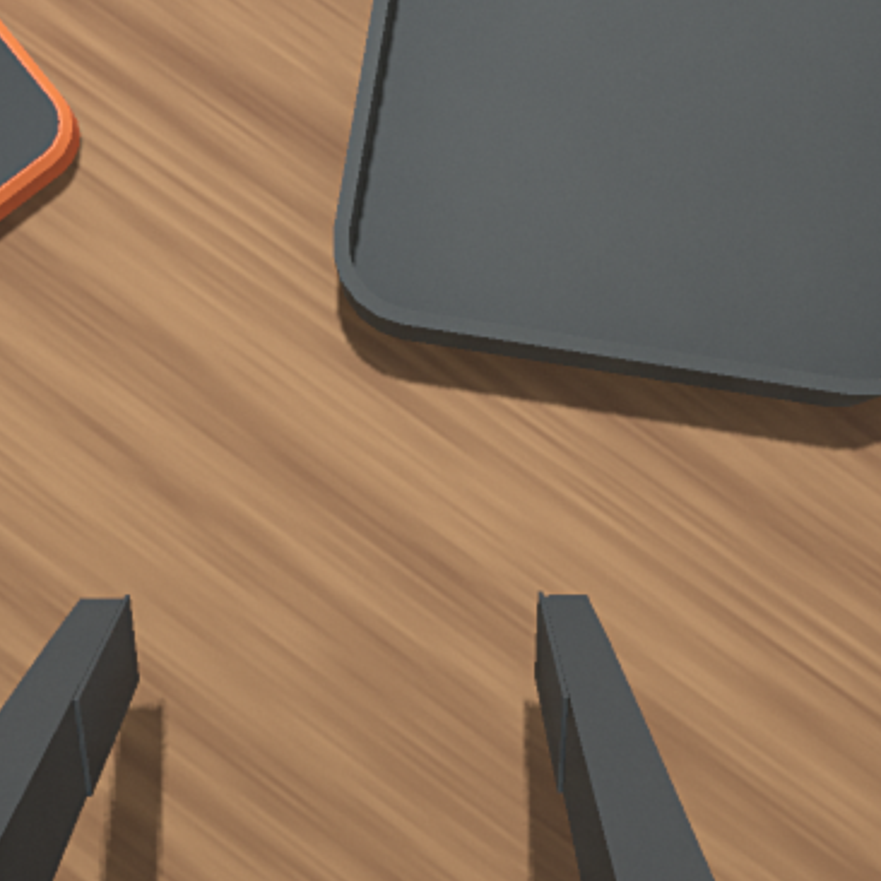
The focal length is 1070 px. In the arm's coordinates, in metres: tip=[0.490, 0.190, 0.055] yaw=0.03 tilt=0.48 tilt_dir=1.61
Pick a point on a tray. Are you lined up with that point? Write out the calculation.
Tray: at (665, 181)
Spot straight below the gripper: (345, 627)
Offset right in the image ≈ 0.064 m
Offset up in the image ≈ 0.088 m
Image right, in the arm's axes = (cos(yaw), sin(yaw)) = (cos(0.03), sin(0.03)) = (1.000, 0.030)
Image up, in the arm's axes = (-sin(yaw), cos(yaw)) = (-0.030, 1.000)
Move = offset right × image right + offset up × image up = 0.064 × (1.000, 0.030) + 0.088 × (-0.030, 1.000) = (0.061, 0.090) m
New position = tip + move = (0.490, 0.190) + (0.061, 0.090) = (0.551, 0.280) m
Length of the move = √(0.061² + 0.090²) = 0.109 m
Lined up (within 0.02 m)? 0.109 ≥ 0.02, so no
